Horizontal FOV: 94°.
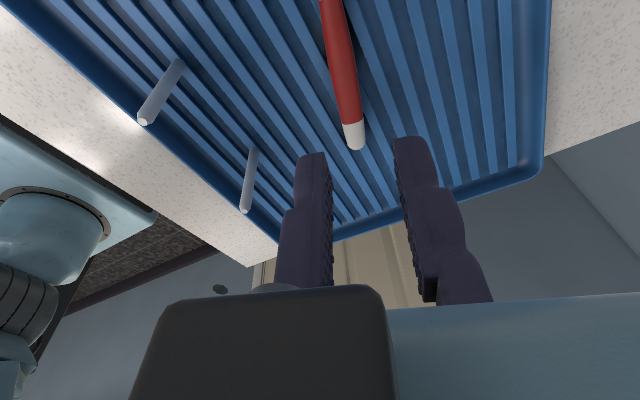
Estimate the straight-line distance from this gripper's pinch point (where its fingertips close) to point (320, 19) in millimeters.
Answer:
89

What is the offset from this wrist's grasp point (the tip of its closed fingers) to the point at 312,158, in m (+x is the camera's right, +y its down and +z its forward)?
(-0.007, -0.002, -0.008)

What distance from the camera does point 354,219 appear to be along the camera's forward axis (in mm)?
281

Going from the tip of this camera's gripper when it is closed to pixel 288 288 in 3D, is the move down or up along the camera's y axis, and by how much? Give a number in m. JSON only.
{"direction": "down", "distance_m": 0.026}

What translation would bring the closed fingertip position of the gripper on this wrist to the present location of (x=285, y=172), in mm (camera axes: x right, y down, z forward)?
(-32, -9, 121)

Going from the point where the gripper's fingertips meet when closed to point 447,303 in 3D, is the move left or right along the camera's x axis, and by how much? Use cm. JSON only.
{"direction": "right", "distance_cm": 2.4}

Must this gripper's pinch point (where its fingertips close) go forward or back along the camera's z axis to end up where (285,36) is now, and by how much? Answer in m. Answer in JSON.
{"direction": "forward", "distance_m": 0.047}

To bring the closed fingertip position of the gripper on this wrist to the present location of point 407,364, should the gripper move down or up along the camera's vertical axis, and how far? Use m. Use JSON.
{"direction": "down", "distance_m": 0.040}

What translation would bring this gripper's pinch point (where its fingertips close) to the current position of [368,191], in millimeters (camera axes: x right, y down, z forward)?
(37, 6, 135)

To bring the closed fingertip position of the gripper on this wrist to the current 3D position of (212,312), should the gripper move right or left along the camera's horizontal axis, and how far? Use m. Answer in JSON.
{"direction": "left", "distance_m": 0.018}

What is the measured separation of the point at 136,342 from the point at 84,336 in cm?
66.5

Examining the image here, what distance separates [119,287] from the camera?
2.146 metres

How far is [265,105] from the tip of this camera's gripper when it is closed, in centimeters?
9.4

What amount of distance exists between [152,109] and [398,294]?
42.60 inches

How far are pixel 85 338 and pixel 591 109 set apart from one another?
8.920 feet

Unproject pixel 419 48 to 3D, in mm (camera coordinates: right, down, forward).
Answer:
(56, -85, 168)

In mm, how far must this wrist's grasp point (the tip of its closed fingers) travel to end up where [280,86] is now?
88

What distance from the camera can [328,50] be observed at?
158mm

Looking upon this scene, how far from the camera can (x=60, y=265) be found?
1.575 ft

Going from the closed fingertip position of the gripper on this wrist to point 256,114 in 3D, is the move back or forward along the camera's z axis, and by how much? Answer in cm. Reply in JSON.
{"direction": "forward", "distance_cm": 7.9}
